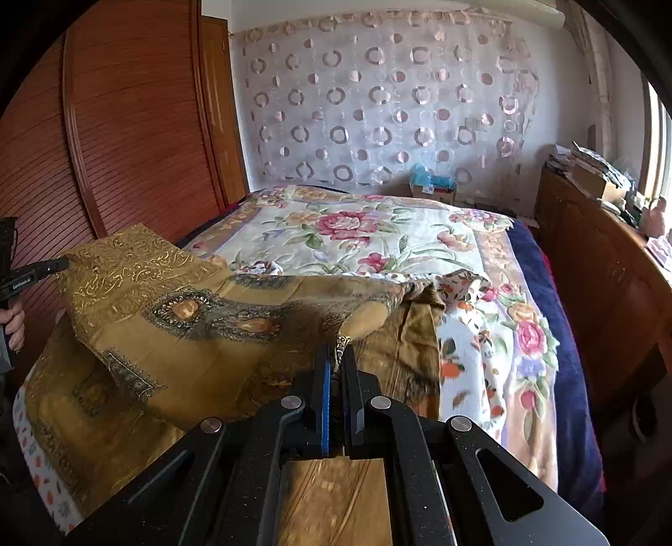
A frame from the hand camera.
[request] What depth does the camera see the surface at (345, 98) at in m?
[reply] 1.51m
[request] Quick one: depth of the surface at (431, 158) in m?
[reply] 1.64m
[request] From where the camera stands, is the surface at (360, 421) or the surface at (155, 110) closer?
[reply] The surface at (360, 421)
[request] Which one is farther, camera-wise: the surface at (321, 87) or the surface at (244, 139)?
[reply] The surface at (244, 139)
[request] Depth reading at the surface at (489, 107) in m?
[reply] 1.23m
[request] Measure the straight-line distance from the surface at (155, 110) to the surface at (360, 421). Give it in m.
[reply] 1.20m
